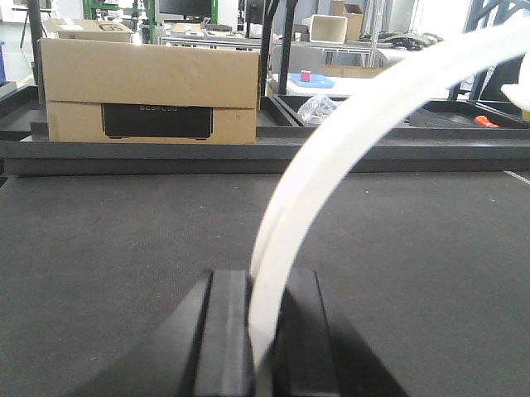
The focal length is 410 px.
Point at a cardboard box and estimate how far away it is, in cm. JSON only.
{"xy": [114, 93], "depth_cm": 87.8}
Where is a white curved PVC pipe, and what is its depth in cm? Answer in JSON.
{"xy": [358, 124], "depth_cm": 8.7}
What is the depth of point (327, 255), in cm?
71.4
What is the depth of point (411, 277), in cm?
67.3
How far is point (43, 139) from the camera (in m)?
1.039
